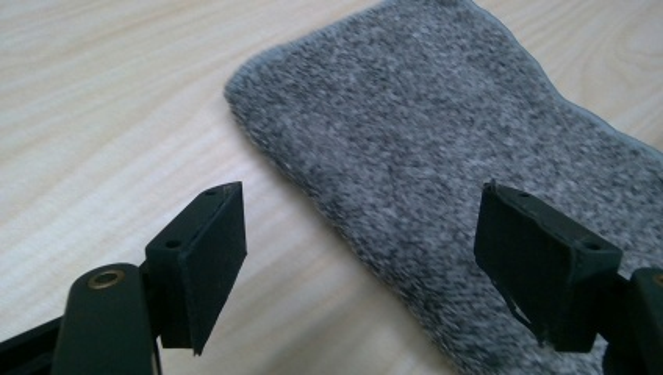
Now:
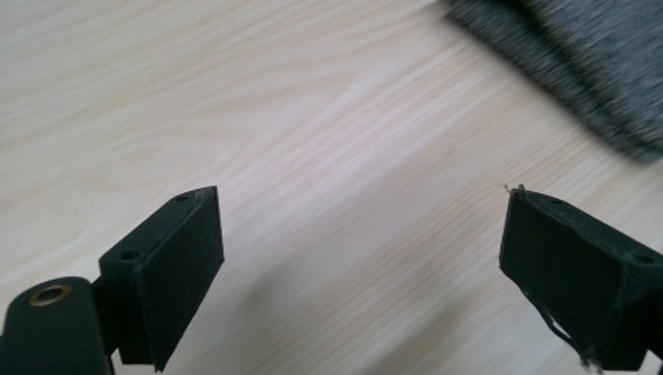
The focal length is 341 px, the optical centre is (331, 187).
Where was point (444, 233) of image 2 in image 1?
out of view
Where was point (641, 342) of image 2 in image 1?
on the gripper
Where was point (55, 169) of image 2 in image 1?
out of view
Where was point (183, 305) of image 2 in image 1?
on the gripper
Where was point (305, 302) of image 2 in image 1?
out of view
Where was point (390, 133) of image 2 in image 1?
out of view
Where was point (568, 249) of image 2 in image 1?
on the gripper
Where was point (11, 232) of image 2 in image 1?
out of view
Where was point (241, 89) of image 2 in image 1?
out of view
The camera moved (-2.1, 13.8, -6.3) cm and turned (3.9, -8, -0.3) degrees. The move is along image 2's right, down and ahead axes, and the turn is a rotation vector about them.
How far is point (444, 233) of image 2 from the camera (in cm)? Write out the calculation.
Match in image 1: out of view, so can't triangulate
Depth by eye ≈ 12.5 cm
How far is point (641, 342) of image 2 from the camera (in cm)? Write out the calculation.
Match in image 1: it moves with the camera, so can't triangulate
Depth by eye ≈ 6.2 cm
